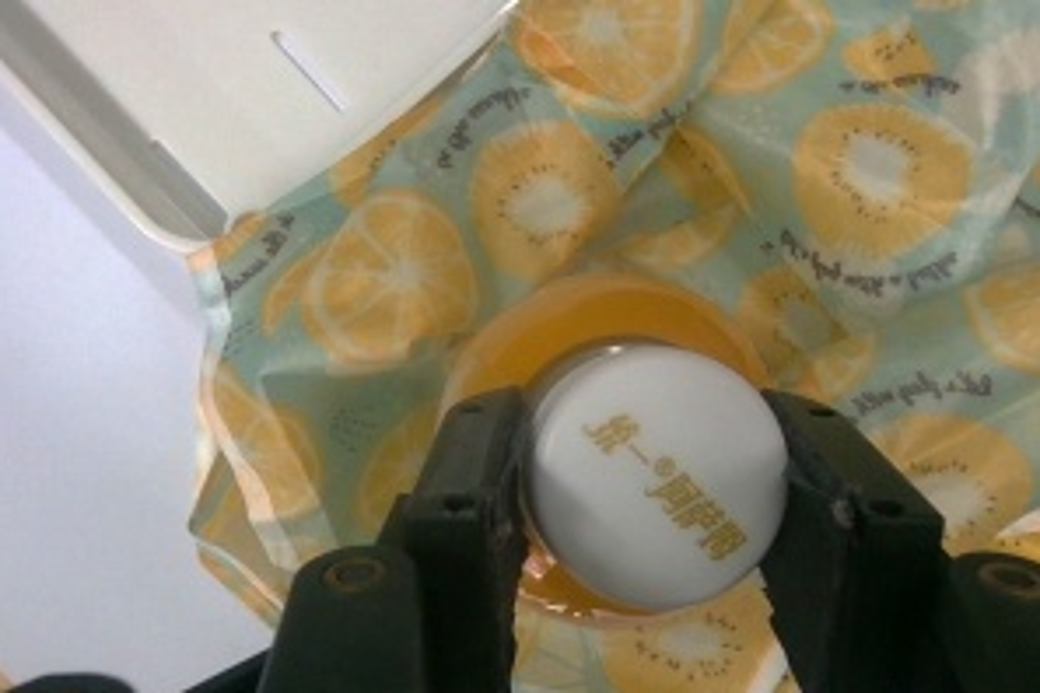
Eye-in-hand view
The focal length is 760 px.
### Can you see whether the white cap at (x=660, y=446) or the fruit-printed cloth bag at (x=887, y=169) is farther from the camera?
the fruit-printed cloth bag

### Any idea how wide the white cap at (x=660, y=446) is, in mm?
approximately 32 millimetres

